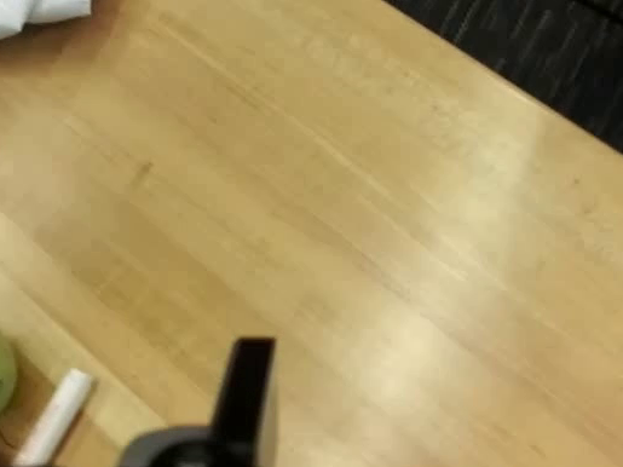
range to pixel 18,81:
55.9 centimeters
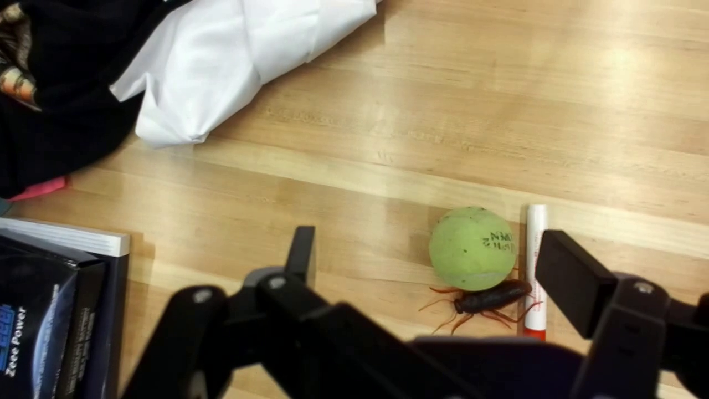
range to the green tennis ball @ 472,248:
28.4 centimeters
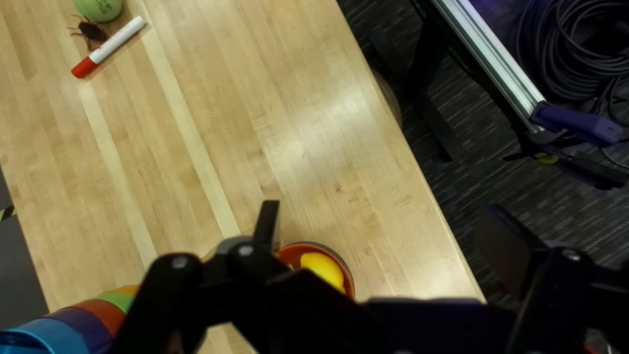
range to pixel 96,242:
55.2 centimeters
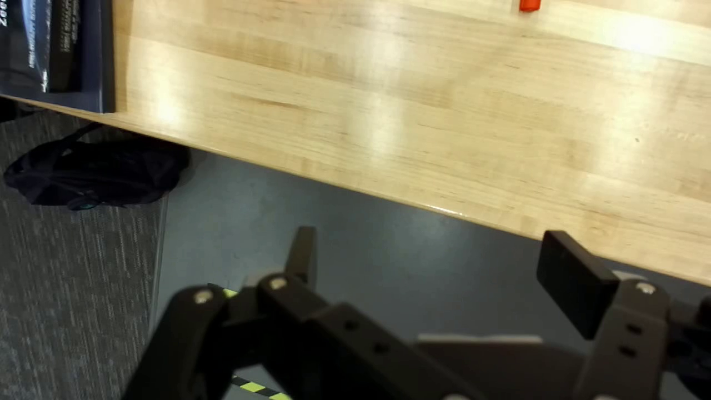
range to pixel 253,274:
161.6 centimeters
